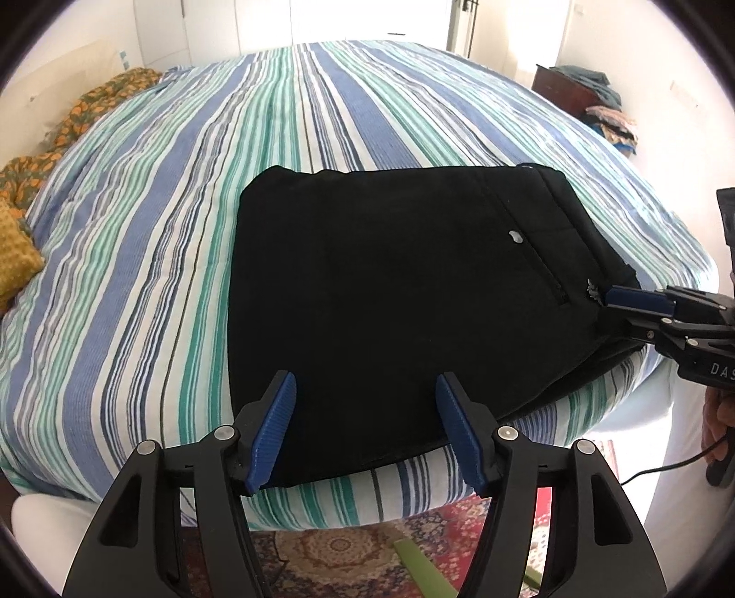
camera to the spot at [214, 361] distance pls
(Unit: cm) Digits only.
16.3

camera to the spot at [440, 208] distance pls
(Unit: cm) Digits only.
19.4

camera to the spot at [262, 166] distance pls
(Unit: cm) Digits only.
29.9

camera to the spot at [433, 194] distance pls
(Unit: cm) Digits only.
20.5

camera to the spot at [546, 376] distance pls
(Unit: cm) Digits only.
12.4

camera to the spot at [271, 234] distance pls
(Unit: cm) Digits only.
19.4

